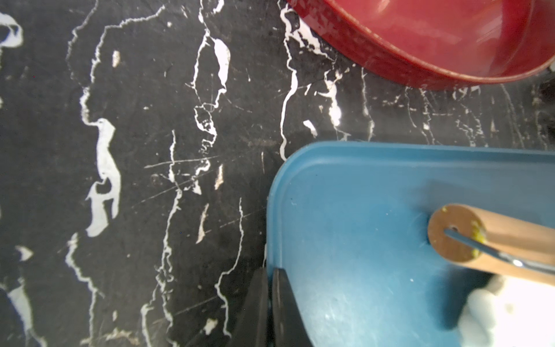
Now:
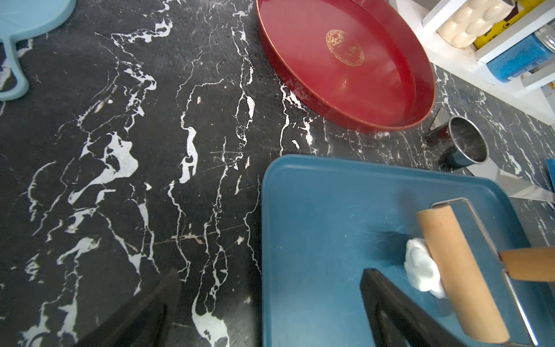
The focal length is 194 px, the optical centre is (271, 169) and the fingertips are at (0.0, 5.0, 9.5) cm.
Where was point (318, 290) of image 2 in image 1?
out of view
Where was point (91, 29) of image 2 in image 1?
out of view
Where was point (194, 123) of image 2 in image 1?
[109, 111]
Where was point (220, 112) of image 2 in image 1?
[161, 79]
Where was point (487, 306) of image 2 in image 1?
out of view
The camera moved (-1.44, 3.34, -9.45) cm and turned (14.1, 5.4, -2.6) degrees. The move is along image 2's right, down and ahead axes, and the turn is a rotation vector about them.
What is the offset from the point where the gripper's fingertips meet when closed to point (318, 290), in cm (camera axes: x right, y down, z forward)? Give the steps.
In image 1: out of view, so can't triangulate
Depth ≈ 16.8 cm
Right of the camera ≈ 4.0 cm
Down from the camera ≈ 9.8 cm
From the fingertips = (right, down, depth) - fingertips = (4.0, 9.8, 16.8) - (0.0, 5.0, 9.5) = (4.0, 4.8, 7.3) cm
Would the fingertips close on that exact spot? no
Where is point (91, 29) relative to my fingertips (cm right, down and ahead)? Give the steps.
In image 1: out of view, so can't triangulate
Depth ≈ 18.6 cm
Right of the camera ≈ -17.3 cm
Down from the camera ≈ -12.6 cm
From the fingertips = (right, down, depth) - fingertips = (-17.3, -12.6, 18.6) - (0.0, 5.0, 9.5) = (-17.3, -17.6, 9.1) cm
Would the fingertips close on that exact spot? no
